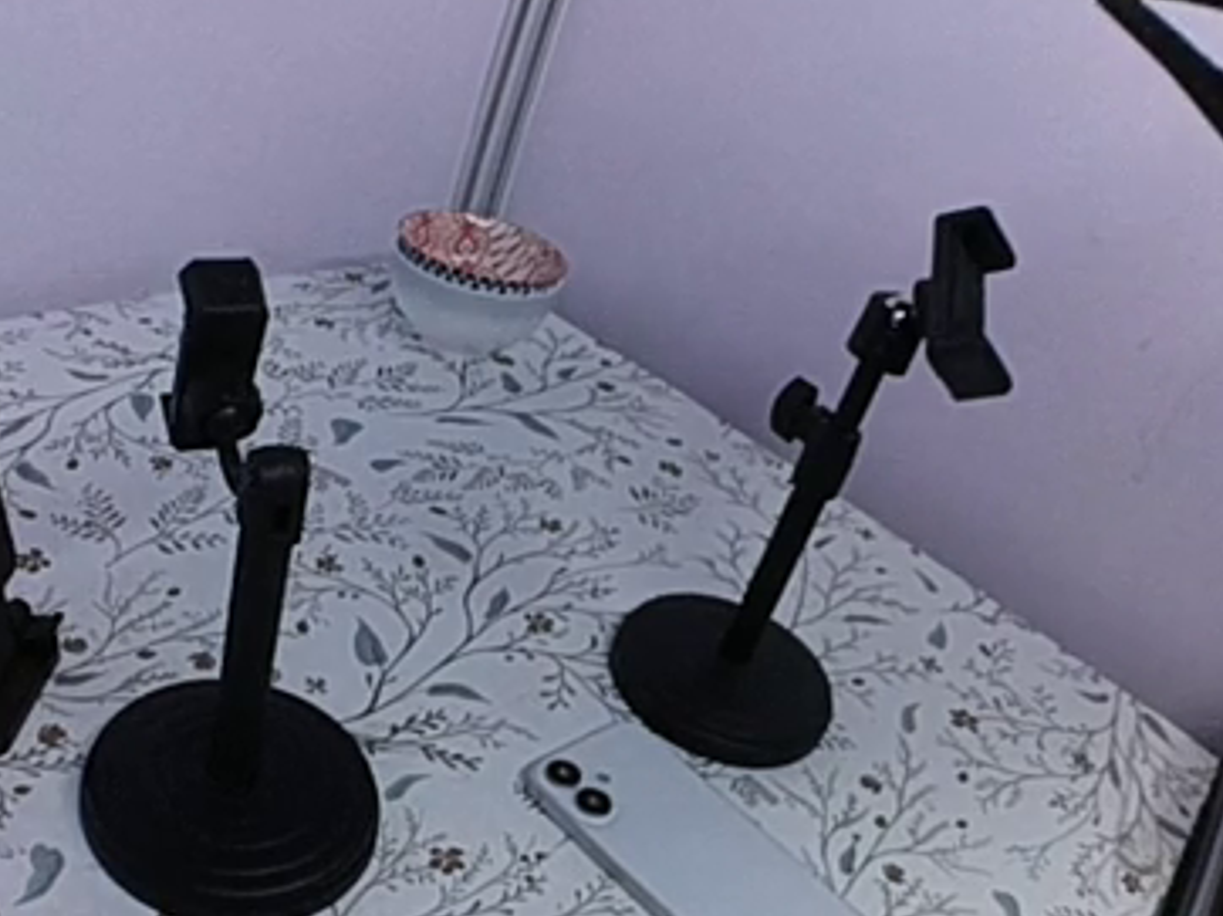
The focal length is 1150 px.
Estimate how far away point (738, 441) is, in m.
0.801
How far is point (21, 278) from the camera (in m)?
0.625
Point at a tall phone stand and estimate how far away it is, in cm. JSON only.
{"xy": [228, 792], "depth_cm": 38.1}
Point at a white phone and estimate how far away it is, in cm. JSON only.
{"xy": [744, 904], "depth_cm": 44.6}
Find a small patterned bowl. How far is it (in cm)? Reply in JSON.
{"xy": [474, 278], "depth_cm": 69.9}
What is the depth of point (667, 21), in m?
0.802
